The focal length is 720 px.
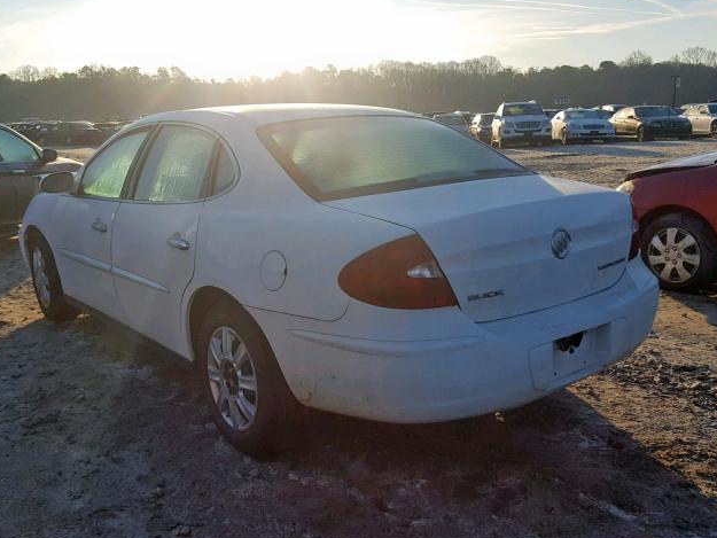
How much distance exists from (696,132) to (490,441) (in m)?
33.3

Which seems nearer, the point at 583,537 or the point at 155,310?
the point at 583,537

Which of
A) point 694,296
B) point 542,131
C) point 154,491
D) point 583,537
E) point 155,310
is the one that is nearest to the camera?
point 583,537

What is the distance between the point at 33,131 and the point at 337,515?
48.1 metres

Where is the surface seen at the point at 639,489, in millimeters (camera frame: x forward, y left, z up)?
(2889, -1129, -885)

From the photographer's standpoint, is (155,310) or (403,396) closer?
(403,396)

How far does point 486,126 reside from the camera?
1288 inches

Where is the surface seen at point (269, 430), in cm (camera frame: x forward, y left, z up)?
(310, 39, -70)

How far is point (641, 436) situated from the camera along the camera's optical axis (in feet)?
11.0

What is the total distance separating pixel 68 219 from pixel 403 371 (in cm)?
310

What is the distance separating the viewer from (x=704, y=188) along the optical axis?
5697 millimetres

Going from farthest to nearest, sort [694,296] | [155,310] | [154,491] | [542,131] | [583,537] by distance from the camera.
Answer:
[542,131] → [694,296] → [155,310] → [154,491] → [583,537]

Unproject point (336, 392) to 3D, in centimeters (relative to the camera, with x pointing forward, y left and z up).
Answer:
(276, 8, -48)

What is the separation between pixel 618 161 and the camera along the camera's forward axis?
758 inches

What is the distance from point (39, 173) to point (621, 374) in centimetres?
755

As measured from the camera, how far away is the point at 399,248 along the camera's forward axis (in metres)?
2.60

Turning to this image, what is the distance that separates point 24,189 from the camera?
8831 mm

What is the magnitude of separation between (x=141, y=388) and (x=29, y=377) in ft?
2.56

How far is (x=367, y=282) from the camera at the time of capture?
8.58 ft

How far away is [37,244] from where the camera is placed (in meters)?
5.42

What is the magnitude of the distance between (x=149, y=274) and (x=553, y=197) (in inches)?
81.3

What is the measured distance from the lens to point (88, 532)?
274 cm

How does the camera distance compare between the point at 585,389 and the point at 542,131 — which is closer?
the point at 585,389
